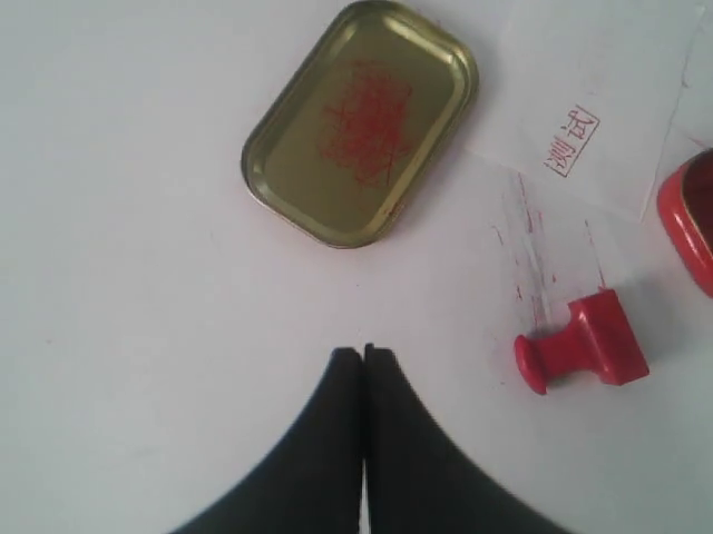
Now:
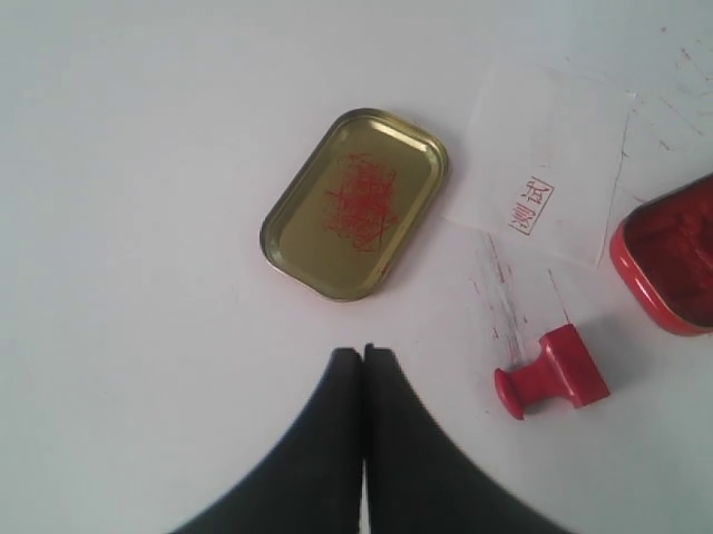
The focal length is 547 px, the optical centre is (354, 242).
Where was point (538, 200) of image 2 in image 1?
[580, 135]
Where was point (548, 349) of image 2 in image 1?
[582, 317]
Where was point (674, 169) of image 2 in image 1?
out of view
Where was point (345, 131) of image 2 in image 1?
[351, 29]
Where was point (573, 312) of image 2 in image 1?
[608, 271]
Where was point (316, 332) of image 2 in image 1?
[309, 282]
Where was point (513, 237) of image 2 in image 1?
[547, 178]
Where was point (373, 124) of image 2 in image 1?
[387, 21]
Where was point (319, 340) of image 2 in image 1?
[311, 293]
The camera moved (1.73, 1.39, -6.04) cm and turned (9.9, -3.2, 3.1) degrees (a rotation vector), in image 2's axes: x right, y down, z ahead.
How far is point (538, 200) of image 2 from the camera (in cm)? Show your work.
In image 1: (580, 135)
Lens distortion: small
Corrected for the turn = (580, 135) rotated by (-9.9, 3.2, -3.1) degrees = (608, 217)
Shift in x = 608 - 538 = 70 px
Pixels from centre = 608 - 354 = 254 px
Depth = (focal length * move right - pixels from centre * move ahead) / shift = (547 * 1.73 - 254 * (-6.04)) / 70 = (946.31 - (-1534.16)) / 70 = 2480.47 / 70 = 35.4 cm
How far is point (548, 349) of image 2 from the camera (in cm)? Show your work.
In image 1: (582, 317)
Lens distortion: small
Corrected for the turn = (582, 317) rotated by (-9.9, 3.2, -3.1) degrees = (635, 406)
Shift in x = 635 - 548 = 87 px
Pixels from centre = 635 - 354 = 281 px
Depth = (focal length * move right - pixels from centre * move ahead) / shift = (547 * 1.73 - 281 * (-6.04)) / 87 = (946.31 - (-1697.24)) / 87 = 2643.55 / 87 = 30.4 cm
